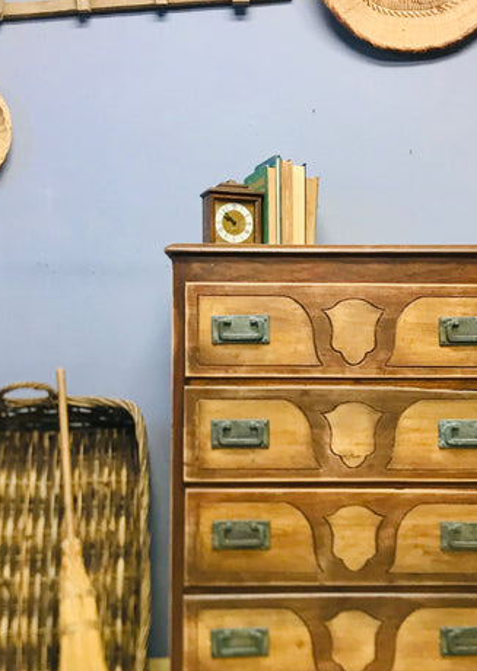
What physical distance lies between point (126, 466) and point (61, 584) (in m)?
0.39

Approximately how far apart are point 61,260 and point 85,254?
0.06 m

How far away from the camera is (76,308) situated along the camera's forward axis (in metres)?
2.25

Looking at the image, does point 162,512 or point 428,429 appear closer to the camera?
point 428,429

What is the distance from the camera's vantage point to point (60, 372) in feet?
6.38

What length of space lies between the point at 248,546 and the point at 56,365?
784mm

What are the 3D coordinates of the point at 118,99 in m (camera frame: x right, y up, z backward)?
(-0.32, 0.62, -2.24)

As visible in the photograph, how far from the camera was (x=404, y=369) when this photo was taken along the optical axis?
1768mm

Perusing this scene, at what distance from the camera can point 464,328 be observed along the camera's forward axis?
1.76 m

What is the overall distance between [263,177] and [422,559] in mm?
901

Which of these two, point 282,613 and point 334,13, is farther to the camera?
point 334,13

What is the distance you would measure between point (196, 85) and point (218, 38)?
0.14m

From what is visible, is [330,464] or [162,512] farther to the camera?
[162,512]

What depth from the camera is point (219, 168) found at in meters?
2.24

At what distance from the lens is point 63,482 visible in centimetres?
206

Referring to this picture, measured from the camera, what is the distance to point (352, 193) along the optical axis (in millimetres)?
2233

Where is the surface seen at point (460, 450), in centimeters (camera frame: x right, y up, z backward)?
(46, -24, -177)

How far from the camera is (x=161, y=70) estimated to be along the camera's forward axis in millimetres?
2236

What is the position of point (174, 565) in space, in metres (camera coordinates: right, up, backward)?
(-0.13, -0.47, -1.77)

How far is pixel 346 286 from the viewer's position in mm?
1765

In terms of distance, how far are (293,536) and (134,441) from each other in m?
0.57
